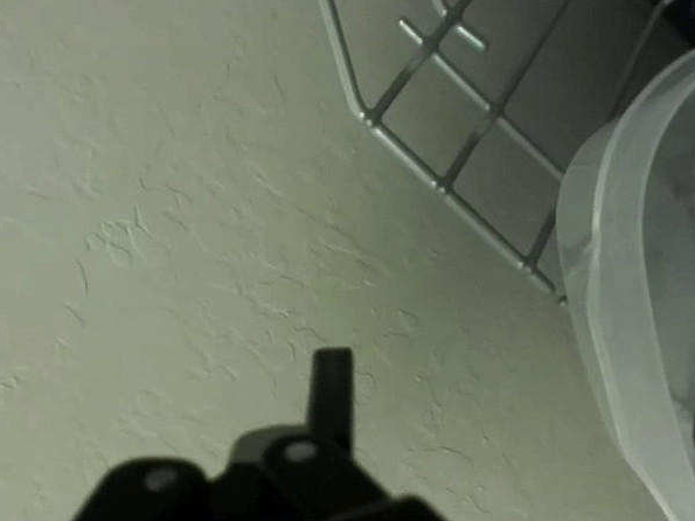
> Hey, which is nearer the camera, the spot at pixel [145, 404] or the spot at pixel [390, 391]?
the spot at pixel [145, 404]
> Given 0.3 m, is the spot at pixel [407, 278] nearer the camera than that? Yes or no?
no
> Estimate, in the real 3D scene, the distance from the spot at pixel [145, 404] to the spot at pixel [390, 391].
0.118 m
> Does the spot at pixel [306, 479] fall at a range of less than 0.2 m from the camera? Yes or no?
yes
